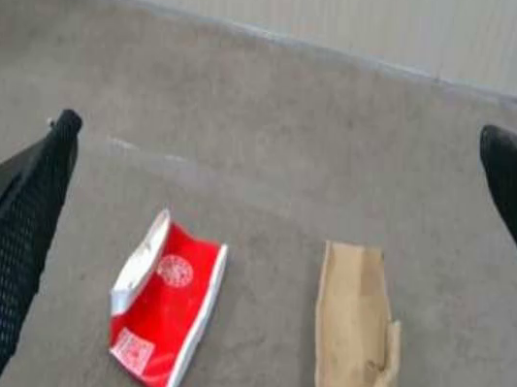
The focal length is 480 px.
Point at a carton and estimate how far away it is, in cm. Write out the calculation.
Pixel: (166, 304)
Opposite edges: (128, 373), (193, 237)
Apparent size = √((193 - 128)² + (373 - 237)²) = 151 px
Actual size ≈ 15.0 cm
Depth = focal length × actual size / apparent size = 480 × 15.0 / 151 = 47.7 cm
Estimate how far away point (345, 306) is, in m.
0.49
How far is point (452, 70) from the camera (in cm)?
99.1
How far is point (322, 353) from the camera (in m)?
0.46
